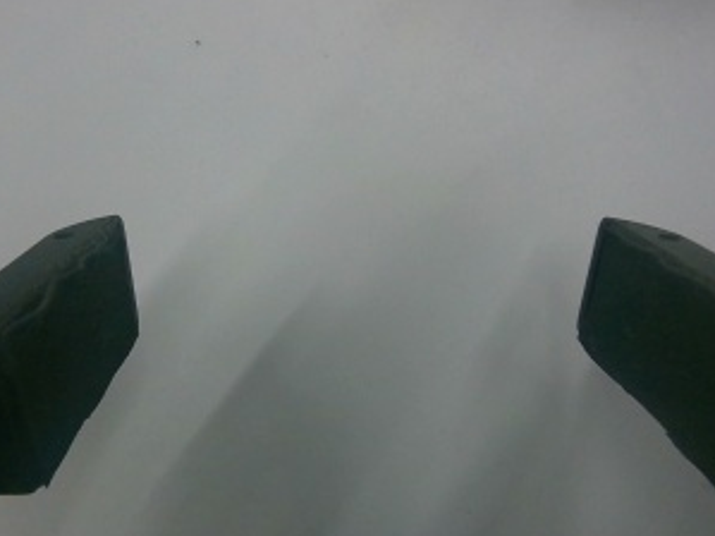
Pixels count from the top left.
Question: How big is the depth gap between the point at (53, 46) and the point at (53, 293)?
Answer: 11.4 cm

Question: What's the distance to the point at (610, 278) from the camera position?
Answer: 8.7 cm

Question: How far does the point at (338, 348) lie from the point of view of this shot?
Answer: 11.8 cm

